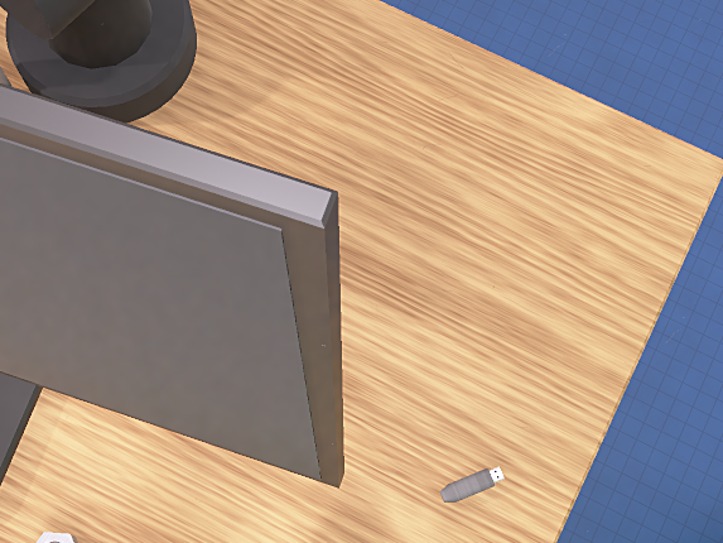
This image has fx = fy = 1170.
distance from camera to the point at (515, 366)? 70.3 cm
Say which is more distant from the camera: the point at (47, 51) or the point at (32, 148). the point at (47, 51)
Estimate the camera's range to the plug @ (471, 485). 67.3 cm
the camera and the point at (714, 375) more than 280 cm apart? no
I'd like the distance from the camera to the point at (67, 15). 62.2 cm
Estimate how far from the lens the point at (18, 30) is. 73.0 cm
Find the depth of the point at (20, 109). 22.6 cm
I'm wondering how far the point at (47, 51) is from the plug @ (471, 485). 37.1 cm
